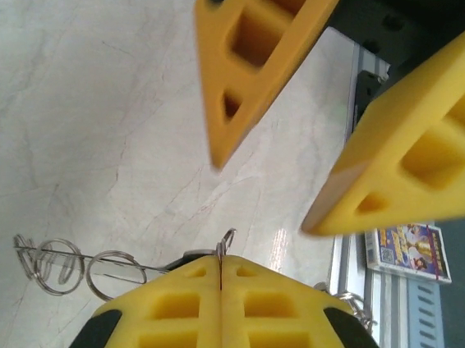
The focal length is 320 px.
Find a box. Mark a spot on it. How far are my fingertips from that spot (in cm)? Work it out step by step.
Where the fingertips would meet: at (220, 274), depth: about 9.3 cm
Box: at (407, 250), depth: about 33.6 cm
Forward = object depth - fingertip depth = 33.6 - 9.3 = 24.3 cm
Right of the fingertips: about 19.9 cm
Down from the fingertips: about 6.8 cm
Total distance = sqrt(forward^2 + right^2 + down^2) = sqrt(24.3^2 + 19.9^2 + 6.8^2) = 32.1 cm
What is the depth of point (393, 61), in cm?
11.4
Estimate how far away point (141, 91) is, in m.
0.372
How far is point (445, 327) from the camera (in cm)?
33.1
